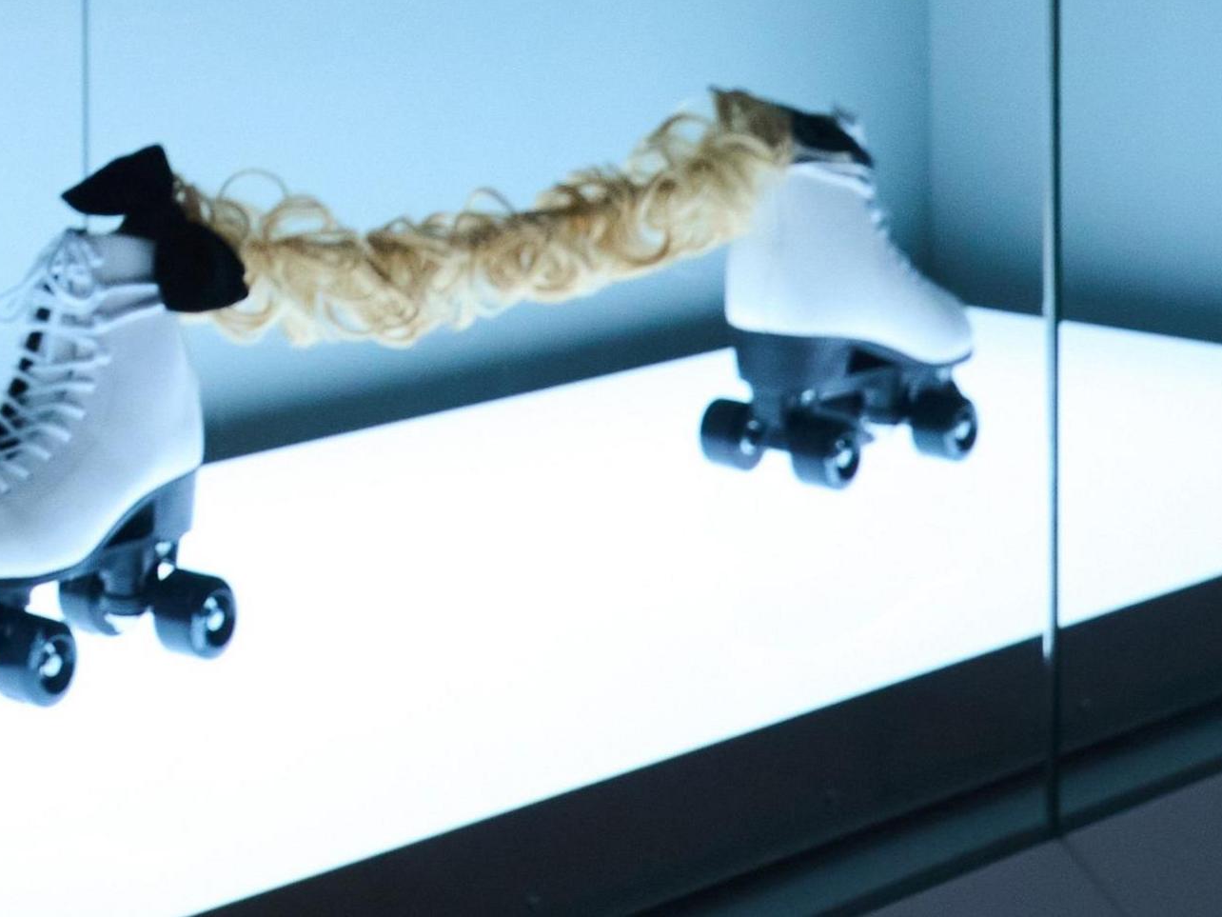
depth reading for the black bow tie at [168, 228] (metres) ... 1.53
the white roller skate at [66, 476] distance from lens (metres) ... 1.67
the black bow tie at [168, 228] / the white roller skate at [66, 476] distance (metres) ... 0.22
the spot at pixel [955, 294] z-depth (metres) ... 2.01
camera range to the spot at pixel [625, 7] (metres) ... 1.68
the spot at pixel [598, 728] z distance from camera (metres) ... 1.73
